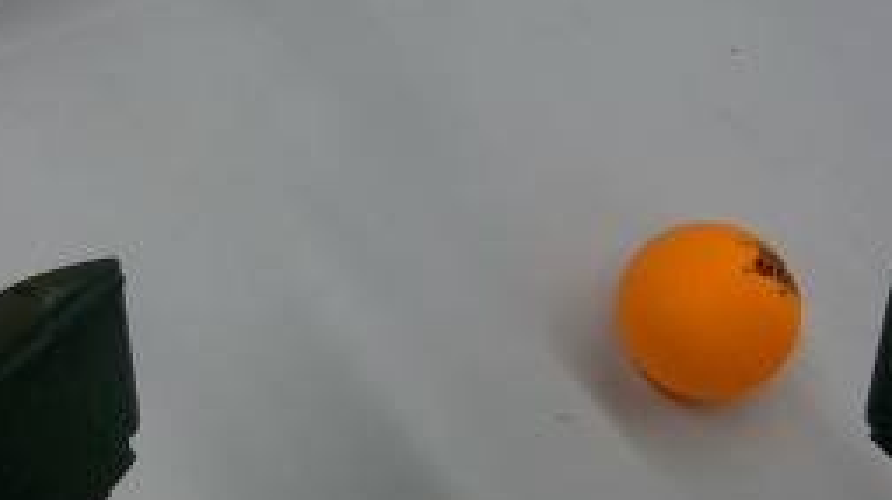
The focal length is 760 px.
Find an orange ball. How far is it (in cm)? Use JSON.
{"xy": [715, 305], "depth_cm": 15.5}
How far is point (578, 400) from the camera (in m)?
0.178
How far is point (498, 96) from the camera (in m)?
0.220
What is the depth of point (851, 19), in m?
0.246
